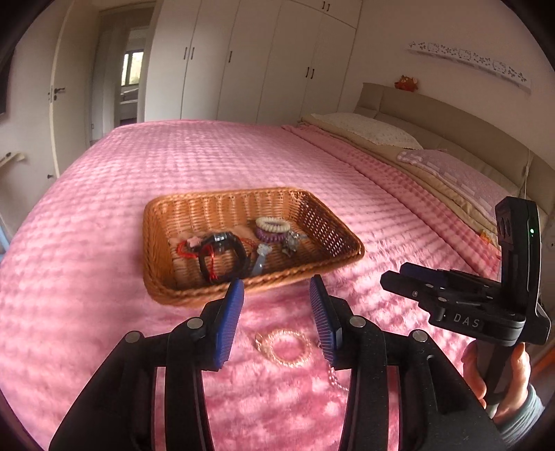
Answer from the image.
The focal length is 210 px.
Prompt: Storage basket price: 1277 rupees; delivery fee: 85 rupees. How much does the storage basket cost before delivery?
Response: 1277 rupees

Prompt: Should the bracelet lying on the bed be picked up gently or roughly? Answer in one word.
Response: Gently

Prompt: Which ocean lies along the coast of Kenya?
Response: Kenya's coast lies along the Indian Ocean.

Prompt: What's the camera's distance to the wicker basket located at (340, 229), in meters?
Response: The camera is 0.329 m from the wicker basket located at (340, 229).

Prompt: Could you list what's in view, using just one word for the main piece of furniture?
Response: Bed

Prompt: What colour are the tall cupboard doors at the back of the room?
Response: The tall cupboard doors are white.

